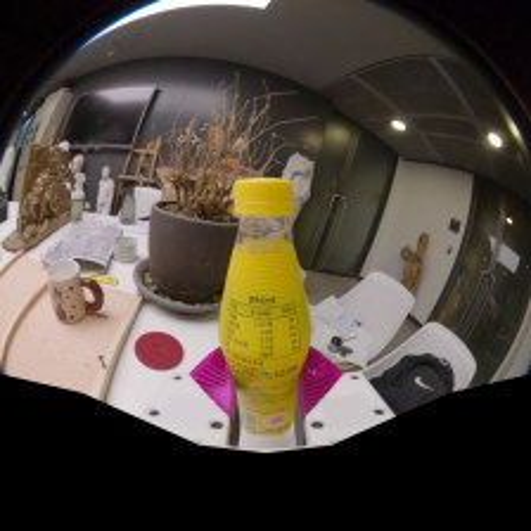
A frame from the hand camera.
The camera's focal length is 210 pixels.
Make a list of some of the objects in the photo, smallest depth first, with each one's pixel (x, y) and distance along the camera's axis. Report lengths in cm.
- red round coaster: [155, 349]; 30.2 cm
- dark plant pot: [188, 259]; 38.9 cm
- white chair: [380, 304]; 101.6 cm
- white chair: [145, 197]; 155.4 cm
- white figurine: [105, 195]; 172.3 cm
- white figurine: [299, 171]; 203.1 cm

